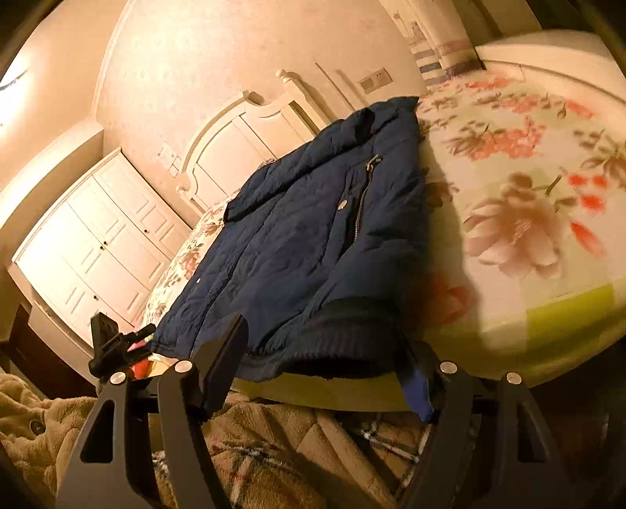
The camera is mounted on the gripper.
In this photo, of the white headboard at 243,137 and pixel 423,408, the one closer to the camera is pixel 423,408.
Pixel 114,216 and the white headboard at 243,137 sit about 5.3 feet from each other.
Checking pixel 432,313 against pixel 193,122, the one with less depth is pixel 432,313.
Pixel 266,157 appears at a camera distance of 4.9 feet.
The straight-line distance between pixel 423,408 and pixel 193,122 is 6.6 feet.
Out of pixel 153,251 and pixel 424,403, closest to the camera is pixel 424,403.
